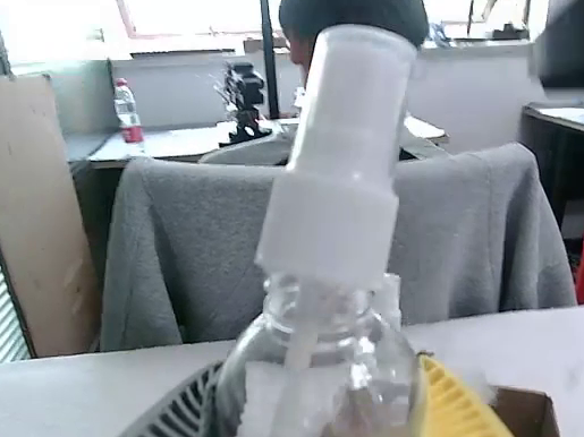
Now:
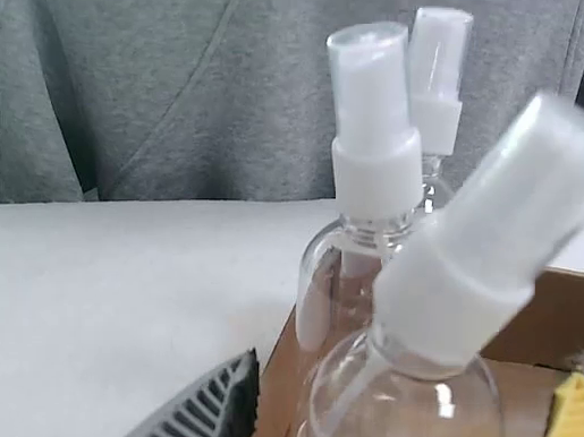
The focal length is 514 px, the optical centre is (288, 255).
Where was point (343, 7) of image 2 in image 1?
hidden
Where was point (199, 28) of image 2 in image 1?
[255, 234]
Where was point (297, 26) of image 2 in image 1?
hidden
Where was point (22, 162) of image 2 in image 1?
[145, 321]
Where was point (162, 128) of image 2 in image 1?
[234, 292]
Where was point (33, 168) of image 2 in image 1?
[152, 324]
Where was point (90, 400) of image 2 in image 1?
out of view
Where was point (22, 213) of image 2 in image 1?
[151, 356]
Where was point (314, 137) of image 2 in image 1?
hidden
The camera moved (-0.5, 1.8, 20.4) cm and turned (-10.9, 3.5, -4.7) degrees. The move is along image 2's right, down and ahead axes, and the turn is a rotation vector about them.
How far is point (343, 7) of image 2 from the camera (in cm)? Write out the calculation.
Same point in image 1: hidden, so can't triangulate
Depth by eye ~ 34.4 cm
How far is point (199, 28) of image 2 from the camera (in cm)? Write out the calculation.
Same point in image 1: (255, 234)
Lens distortion: small
With the camera's turn undone = (255, 234) rotated by (10.9, -3.5, 4.7) degrees = (228, 130)
Parallax in y = 130 - 28 = 102 px
Pixels from centre = 130 - 255 = -125 px
Depth = (focal length * move down - pixels from centre * move ahead) / parallax = (514 * 1.8 - (-125) * 20.4) / 102 = (925.2 - (-2550)) / 102 = 3475.2 / 102 = 34.1 cm
